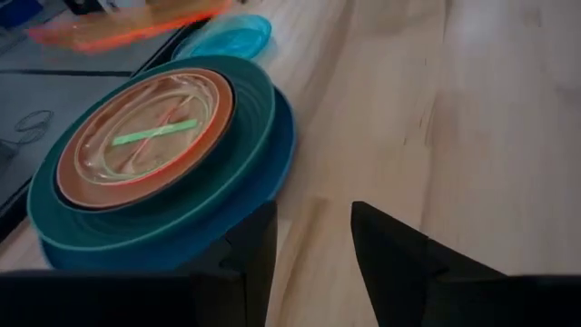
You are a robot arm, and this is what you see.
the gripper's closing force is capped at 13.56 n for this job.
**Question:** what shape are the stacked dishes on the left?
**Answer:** they're round.

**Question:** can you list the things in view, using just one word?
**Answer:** plates

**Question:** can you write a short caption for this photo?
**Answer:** a stack of colorful round dishes sits on a wooden surface in front of a black gripper.

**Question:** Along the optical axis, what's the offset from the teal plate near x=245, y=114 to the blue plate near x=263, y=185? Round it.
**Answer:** -2 inches

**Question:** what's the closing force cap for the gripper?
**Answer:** the closing force is capped at 13.56 n.

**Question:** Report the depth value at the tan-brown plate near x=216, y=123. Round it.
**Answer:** 11 inches

